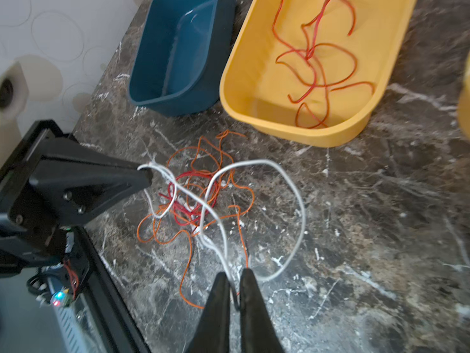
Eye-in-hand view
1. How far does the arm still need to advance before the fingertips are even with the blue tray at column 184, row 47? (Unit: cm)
39.8
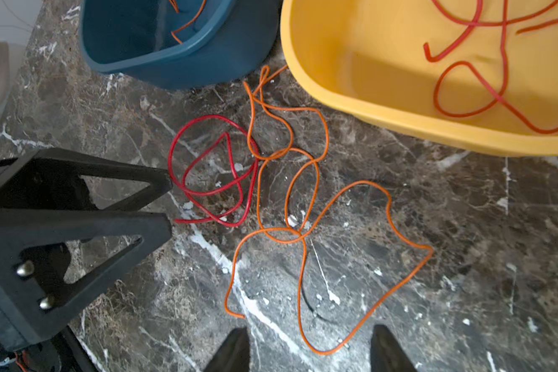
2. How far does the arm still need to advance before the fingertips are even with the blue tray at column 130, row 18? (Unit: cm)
23.2
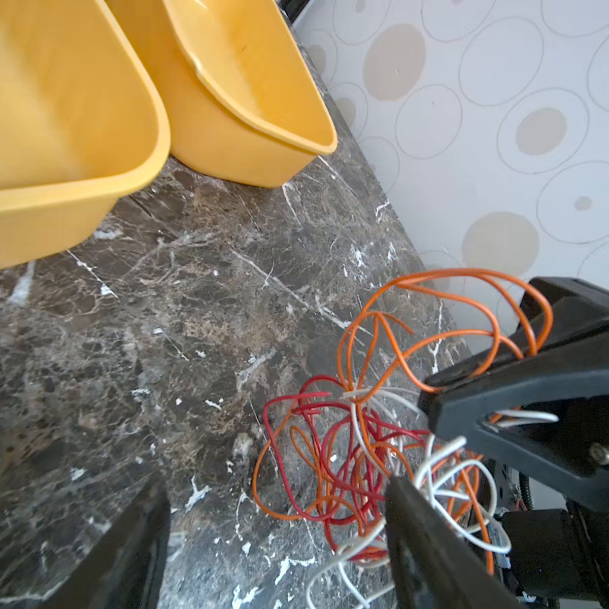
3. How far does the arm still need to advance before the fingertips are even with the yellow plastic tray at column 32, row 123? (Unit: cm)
13.4
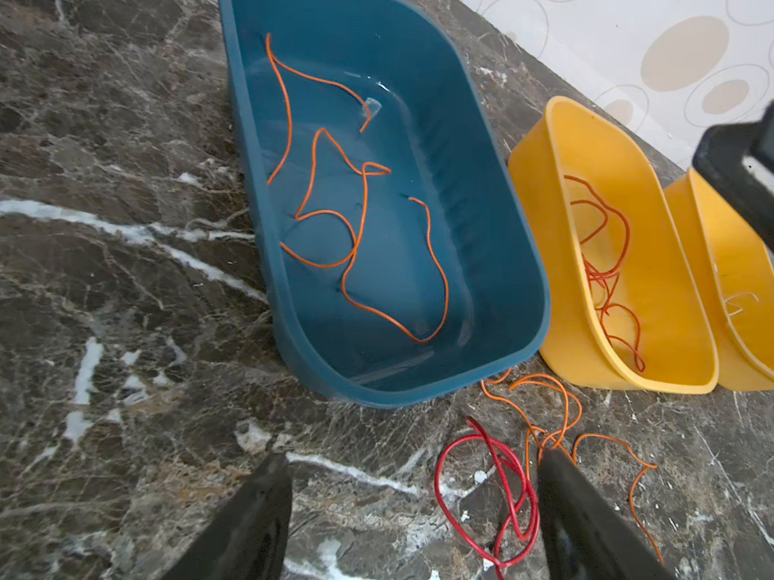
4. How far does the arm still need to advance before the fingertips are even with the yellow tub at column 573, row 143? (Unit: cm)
33.6
